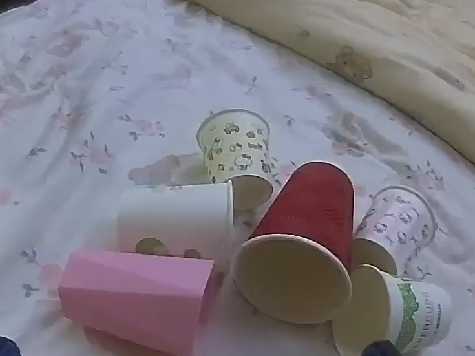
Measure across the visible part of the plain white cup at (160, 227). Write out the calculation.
Real size ~ 8.3 cm
Endpoints: (116, 227), (234, 227)
Size in the image = 234 - 116 = 118 px
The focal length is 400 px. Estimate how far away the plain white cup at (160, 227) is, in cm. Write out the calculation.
Depth = focal length * real size / size in the image = 400 * 8.3 / 118 = 28.1 cm
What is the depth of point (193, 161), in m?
0.393
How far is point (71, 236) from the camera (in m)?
0.318
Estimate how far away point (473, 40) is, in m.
0.578
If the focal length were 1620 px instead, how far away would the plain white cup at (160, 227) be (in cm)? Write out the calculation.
Depth = focal length * real size / size in the image = 1620 * 8.3 / 118 = 113.9 cm
